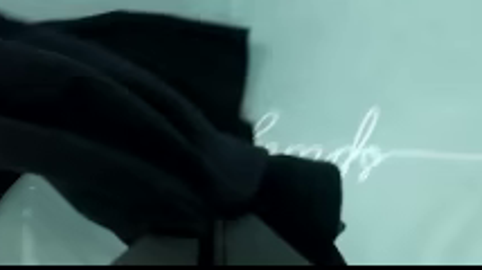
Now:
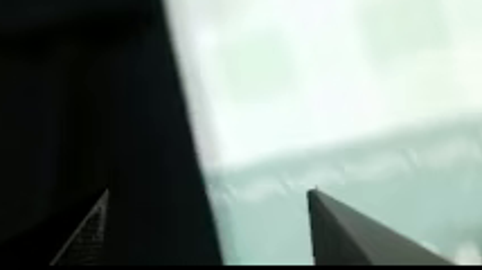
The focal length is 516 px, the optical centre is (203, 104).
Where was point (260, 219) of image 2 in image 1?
[426, 5]
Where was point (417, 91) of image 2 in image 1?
out of view
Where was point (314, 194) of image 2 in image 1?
on the gripper
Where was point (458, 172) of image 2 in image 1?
out of view
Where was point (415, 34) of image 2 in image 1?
out of view
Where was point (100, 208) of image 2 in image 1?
on the gripper
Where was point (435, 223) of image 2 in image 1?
out of view
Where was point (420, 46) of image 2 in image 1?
out of view
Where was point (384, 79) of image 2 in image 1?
out of view
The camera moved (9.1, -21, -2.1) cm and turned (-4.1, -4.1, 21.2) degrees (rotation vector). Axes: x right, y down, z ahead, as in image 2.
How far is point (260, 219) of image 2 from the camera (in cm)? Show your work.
Match in image 1: (426, 5)
Lens distortion: small
With the camera's turn undone = (426, 5) rotated by (4.1, 4.1, -21.2) degrees = (415, -122)
Disparity in y = -122 − 219 = -341 px
Pixels from centre = -122 − 104 = -226 px
Depth = (focal length × move down − pixels from centre × move ahead) ÷ disparity = (516 × (-21) − (-226) × (-2.1)) ÷ (-341) = (-10836 − 474.6) ÷ (-341) = -11310.6 ÷ (-341) = 33.2 cm
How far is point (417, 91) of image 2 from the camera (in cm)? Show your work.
Match in image 1: out of view, so can't triangulate
Estimated depth ≈ 28.0 cm
